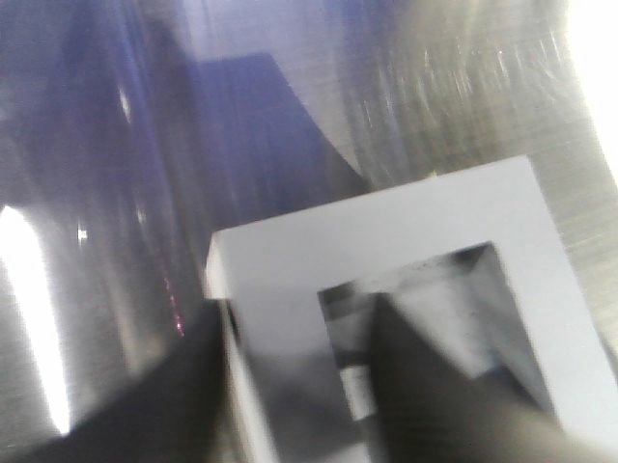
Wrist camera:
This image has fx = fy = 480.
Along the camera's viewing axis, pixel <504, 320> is 5.2 in out.
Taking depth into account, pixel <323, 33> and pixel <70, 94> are 4.7 in apart.
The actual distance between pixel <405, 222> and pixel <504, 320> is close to 1.5 in.
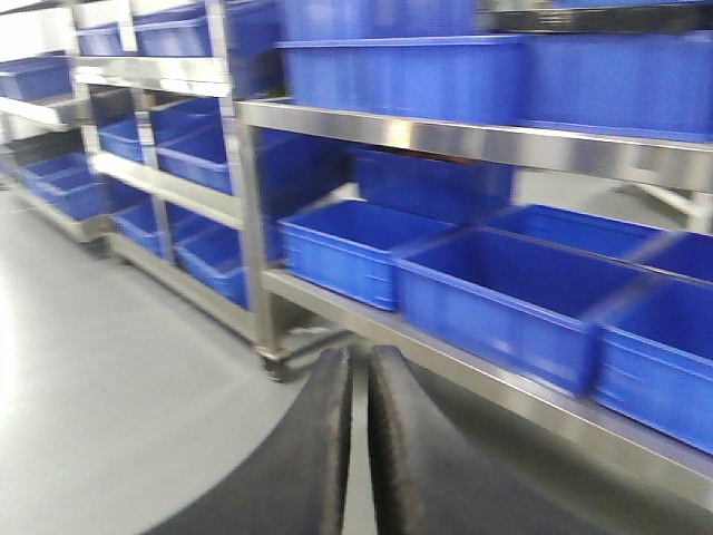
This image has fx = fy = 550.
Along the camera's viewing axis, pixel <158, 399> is 67.6 in out.
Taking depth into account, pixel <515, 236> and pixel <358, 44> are 24.3 in apart.
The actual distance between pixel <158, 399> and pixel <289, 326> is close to 17.9 in.
